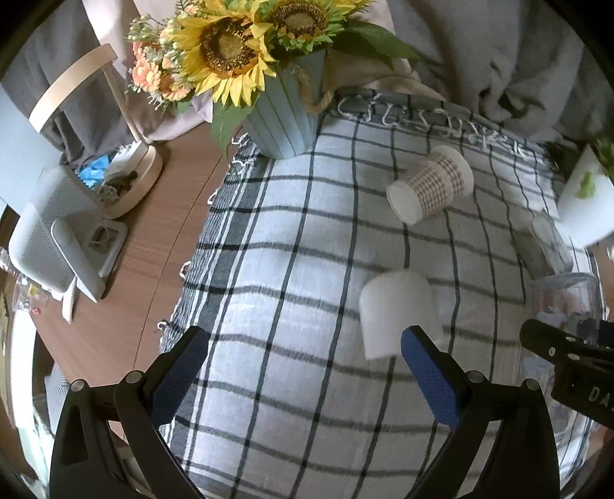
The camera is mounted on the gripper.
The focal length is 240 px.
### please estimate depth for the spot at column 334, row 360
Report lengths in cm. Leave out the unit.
20.6

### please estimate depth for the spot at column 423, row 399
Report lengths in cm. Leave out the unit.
17.6

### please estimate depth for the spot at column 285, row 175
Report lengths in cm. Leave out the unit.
31.0

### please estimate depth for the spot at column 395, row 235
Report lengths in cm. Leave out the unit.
25.2

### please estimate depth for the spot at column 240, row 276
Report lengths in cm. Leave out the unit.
25.3

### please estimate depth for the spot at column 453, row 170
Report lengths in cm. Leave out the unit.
20.8

